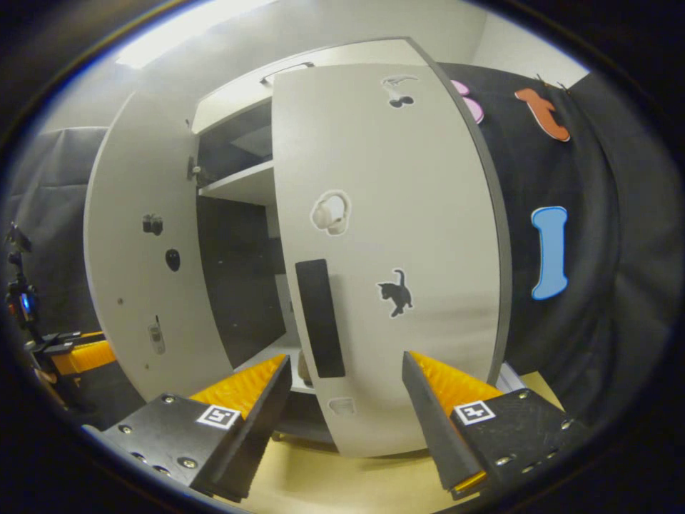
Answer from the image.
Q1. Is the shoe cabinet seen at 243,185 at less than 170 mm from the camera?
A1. No

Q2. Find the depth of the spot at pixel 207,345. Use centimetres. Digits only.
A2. 34.6

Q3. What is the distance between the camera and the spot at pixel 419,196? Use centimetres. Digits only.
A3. 25.0

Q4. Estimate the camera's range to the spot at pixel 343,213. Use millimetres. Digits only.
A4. 271

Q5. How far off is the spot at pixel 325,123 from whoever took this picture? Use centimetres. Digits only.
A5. 26.7

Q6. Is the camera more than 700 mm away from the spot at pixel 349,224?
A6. No

